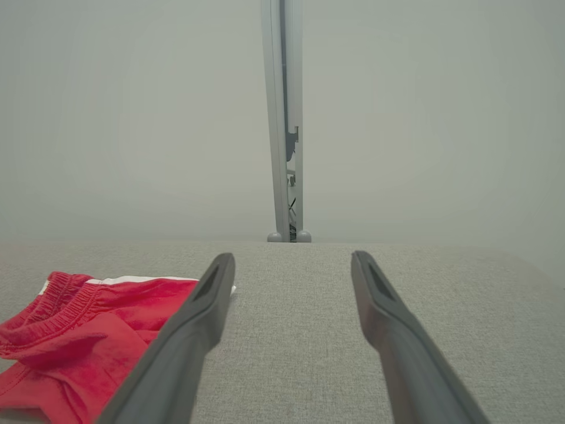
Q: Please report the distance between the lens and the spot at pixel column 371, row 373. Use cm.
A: 23 cm.
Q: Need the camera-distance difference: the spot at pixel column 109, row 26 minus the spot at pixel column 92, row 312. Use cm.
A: 34 cm.
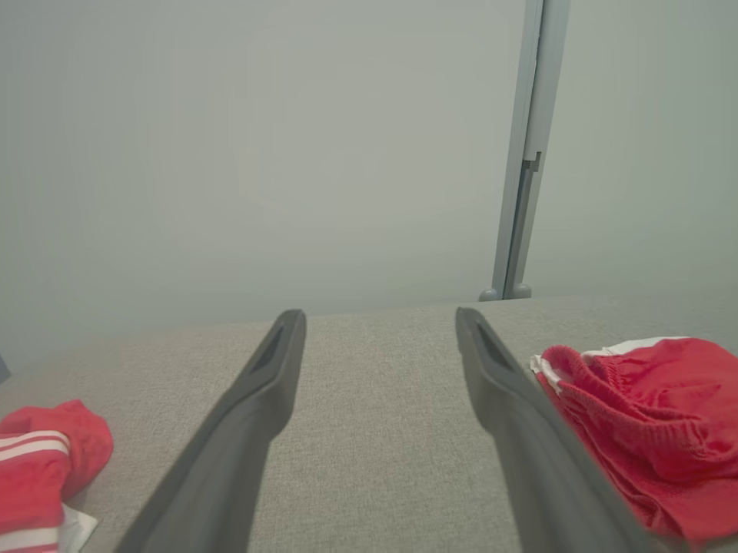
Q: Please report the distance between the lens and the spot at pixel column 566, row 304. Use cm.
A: 44 cm.
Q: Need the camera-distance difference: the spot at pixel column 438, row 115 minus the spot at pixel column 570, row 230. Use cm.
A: -12 cm.
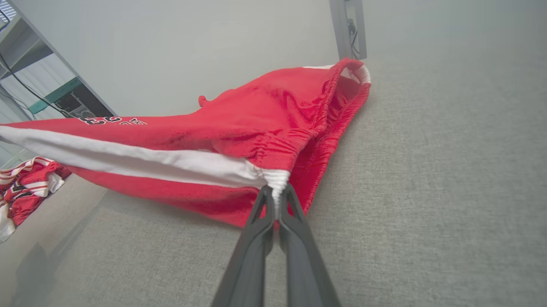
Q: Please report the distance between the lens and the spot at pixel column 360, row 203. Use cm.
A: 14 cm.
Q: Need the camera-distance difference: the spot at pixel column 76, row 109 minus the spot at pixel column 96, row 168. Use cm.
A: 125 cm.
